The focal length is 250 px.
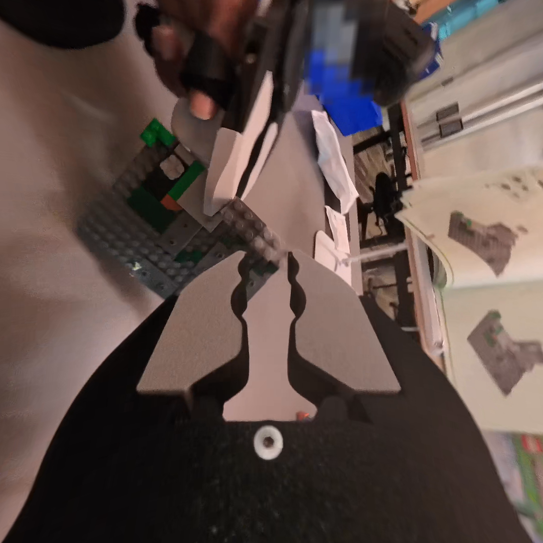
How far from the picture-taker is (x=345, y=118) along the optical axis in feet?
2.14

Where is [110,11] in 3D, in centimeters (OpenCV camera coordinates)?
(-14.2, -23.0, 21.4)

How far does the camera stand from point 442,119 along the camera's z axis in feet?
13.82

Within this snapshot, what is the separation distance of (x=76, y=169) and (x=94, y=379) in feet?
0.64

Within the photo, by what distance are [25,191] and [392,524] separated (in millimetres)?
243

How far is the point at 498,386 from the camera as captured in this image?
13.12 inches

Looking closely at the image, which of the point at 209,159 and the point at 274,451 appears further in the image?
the point at 209,159

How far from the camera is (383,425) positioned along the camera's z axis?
56 mm

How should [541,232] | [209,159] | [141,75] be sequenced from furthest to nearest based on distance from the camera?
1. [541,232]
2. [141,75]
3. [209,159]

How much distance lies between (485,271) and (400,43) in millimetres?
301

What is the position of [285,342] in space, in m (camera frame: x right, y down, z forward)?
(0.020, 0.103, 0.361)

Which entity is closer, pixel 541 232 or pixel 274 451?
pixel 274 451

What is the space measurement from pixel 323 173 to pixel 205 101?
44.8 centimetres

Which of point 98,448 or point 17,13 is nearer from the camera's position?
point 98,448

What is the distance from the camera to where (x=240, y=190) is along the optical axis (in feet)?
0.61

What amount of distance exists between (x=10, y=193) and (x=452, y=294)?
0.49 meters

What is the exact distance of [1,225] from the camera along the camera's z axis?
6.05 inches

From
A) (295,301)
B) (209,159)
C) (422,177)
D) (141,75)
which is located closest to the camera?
(295,301)

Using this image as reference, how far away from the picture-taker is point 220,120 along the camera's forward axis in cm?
15.6

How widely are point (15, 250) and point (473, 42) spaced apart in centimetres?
643.8

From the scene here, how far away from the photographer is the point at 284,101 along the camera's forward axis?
0.18 m

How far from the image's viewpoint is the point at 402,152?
1.90 m

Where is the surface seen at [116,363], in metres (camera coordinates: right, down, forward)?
(-0.044, 0.026, 0.069)
